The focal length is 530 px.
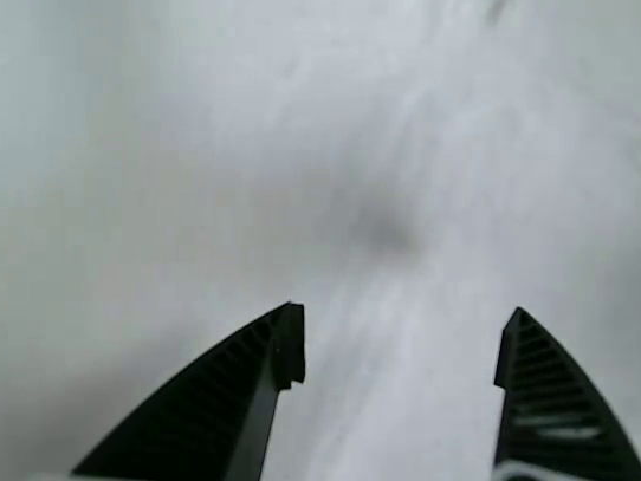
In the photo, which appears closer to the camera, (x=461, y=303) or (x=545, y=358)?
(x=545, y=358)

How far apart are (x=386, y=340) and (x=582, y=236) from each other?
2.53 inches

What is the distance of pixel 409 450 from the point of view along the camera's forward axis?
157 mm

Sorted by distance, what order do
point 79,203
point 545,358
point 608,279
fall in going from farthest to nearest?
1. point 79,203
2. point 608,279
3. point 545,358

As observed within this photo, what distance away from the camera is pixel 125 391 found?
0.563ft

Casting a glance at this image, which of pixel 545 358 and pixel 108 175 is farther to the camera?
pixel 108 175

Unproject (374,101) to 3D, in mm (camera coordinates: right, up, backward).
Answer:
(16, 43, -163)

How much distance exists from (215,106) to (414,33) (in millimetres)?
66

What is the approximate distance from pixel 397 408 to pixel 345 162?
76 millimetres

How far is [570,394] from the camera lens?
97mm

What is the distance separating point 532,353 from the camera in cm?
10.9

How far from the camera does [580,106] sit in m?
0.155

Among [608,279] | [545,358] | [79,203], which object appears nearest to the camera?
[545,358]

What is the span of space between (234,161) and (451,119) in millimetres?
68

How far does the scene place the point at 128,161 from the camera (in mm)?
175

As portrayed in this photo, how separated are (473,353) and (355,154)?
69mm

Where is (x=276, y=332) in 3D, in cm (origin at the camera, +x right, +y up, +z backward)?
(-1.0, -2.1, -11.9)

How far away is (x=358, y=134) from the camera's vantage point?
0.537ft

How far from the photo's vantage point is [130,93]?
6.91 inches

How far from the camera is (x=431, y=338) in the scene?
0.158m

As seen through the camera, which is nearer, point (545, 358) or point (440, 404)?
point (545, 358)

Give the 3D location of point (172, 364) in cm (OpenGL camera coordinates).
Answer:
(-4.7, -3.9, -17.0)

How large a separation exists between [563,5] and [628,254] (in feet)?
0.246
